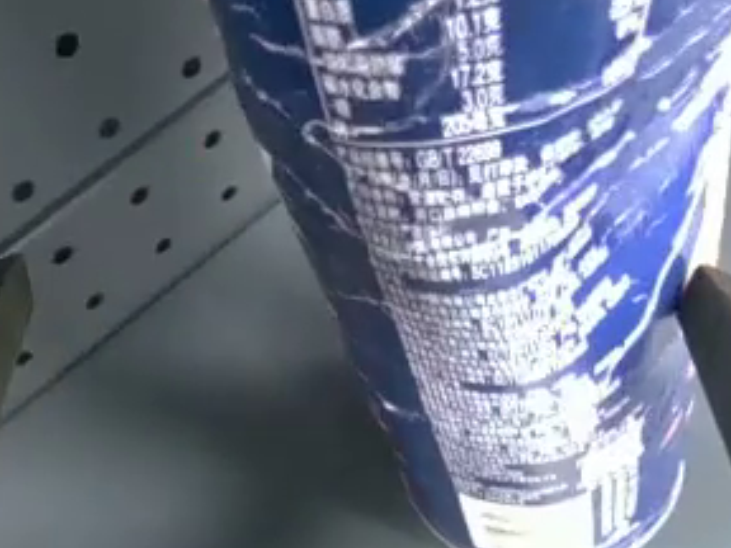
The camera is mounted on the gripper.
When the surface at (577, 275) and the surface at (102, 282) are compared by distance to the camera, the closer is the surface at (577, 275).
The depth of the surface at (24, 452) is 221 millimetres.
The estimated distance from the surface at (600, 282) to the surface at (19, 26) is 119 millimetres.
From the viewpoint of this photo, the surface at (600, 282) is 104 millimetres away.
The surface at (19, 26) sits 158 millimetres from the camera.
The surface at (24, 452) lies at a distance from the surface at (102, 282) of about 53 millimetres.
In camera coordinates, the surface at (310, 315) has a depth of 241 millimetres.
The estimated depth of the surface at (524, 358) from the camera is 113 millimetres.
